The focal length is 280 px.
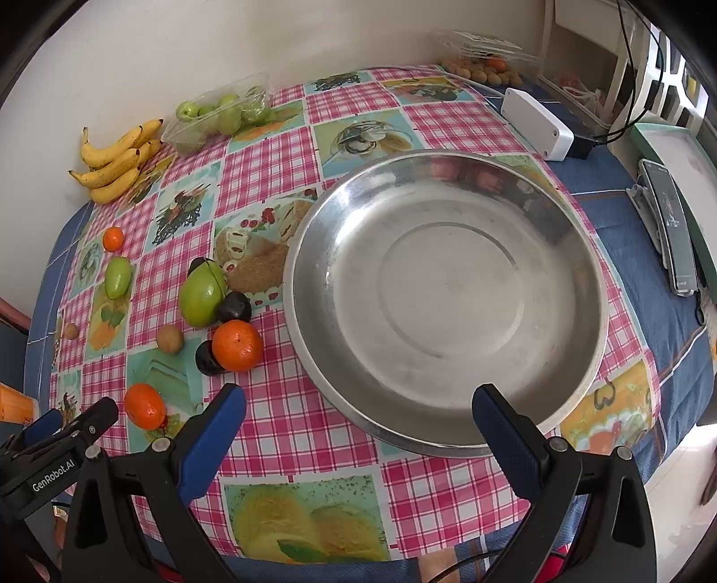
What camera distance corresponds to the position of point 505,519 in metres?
0.121

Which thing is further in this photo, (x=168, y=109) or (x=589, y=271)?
(x=168, y=109)

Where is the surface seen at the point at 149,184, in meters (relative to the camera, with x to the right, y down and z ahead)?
(-0.350, -0.208, 0.329)

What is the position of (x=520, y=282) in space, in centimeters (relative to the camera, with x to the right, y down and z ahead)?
(12.6, -2.0, 18.5)

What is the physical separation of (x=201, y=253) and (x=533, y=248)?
1.017 feet

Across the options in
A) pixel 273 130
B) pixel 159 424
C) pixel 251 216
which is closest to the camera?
pixel 159 424

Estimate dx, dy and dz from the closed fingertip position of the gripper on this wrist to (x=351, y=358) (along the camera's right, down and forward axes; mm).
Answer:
(-5, -3, 51)

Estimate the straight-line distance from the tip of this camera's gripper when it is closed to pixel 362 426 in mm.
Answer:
27

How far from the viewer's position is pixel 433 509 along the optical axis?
0.442ft

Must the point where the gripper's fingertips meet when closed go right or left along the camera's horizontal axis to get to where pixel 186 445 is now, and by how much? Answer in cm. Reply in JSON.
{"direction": "left", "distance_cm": 5.3}

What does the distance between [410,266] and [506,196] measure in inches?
4.43

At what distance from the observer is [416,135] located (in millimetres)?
265

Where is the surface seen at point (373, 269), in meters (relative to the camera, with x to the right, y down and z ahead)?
(0.013, -0.029, 0.207)

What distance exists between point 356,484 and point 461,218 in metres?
0.218

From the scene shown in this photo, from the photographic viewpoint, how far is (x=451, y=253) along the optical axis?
204mm

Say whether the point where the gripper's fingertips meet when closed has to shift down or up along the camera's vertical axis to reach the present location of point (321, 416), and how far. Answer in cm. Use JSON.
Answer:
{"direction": "down", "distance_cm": 3.6}

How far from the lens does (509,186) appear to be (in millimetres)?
195

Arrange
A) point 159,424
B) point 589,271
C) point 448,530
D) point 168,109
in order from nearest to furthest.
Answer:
point 448,530, point 589,271, point 159,424, point 168,109

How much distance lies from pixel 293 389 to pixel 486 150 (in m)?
0.305

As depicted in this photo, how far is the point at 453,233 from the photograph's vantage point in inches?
8.26

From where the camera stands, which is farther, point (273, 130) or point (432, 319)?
point (273, 130)

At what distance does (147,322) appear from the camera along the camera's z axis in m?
0.225

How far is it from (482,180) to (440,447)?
21.3 cm

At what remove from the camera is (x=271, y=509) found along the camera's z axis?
147mm

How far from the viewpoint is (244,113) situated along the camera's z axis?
297 millimetres

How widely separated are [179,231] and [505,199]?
34.5 cm

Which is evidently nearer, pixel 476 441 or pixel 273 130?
pixel 476 441
